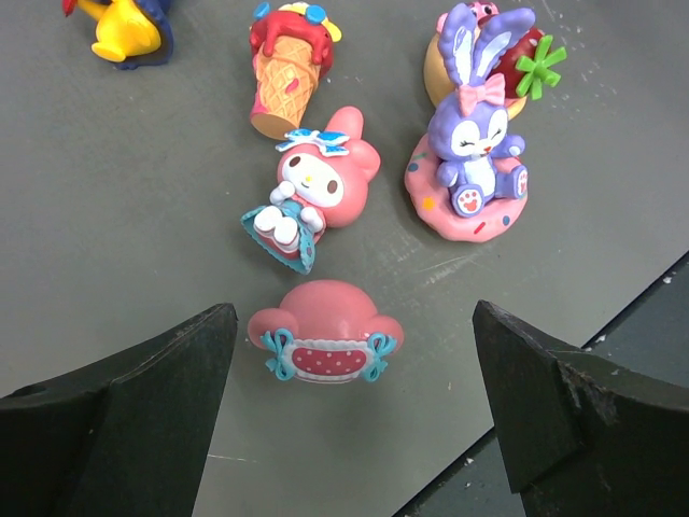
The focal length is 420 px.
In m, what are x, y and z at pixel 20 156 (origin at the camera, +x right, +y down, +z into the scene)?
(-0.155, -0.048, 0.196)

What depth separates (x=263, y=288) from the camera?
0.200 m

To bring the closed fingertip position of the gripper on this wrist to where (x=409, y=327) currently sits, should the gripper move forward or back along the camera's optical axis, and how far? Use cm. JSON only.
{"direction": "forward", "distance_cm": 5.6}

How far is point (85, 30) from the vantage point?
213mm

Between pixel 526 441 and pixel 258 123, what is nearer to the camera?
pixel 526 441

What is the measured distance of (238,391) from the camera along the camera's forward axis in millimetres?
189

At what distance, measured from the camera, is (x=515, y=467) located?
111 mm

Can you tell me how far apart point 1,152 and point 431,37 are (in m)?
0.229

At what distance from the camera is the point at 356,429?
193 mm

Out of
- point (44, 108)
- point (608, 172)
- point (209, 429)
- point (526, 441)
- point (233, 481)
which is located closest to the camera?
point (526, 441)

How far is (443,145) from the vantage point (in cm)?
18.4

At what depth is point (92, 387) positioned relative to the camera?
7.6 cm

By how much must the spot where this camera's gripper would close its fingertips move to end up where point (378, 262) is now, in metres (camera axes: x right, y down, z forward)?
(0.013, -0.018, 0.060)

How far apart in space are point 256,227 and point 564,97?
7.77 inches

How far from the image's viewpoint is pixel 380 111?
0.744 feet

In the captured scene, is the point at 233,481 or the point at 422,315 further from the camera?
the point at 422,315

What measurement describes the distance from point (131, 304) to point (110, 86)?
0.364ft

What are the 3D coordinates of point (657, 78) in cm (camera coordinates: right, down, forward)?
(19.0, -11.2, 25.7)

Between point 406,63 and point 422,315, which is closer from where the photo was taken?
point 422,315

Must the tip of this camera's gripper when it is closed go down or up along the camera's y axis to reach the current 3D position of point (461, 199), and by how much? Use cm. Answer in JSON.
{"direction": "up", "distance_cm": 4.6}

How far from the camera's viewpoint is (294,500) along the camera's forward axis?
183 mm

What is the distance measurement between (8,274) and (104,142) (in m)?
0.074

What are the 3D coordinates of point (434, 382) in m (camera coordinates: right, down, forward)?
(0.040, 0.059, 0.201)

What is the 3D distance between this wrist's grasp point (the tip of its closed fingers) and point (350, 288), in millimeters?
15

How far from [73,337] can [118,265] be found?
36 mm

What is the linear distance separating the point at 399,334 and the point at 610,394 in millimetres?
93

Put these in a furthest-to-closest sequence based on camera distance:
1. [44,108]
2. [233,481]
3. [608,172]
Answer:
[608,172] > [44,108] > [233,481]
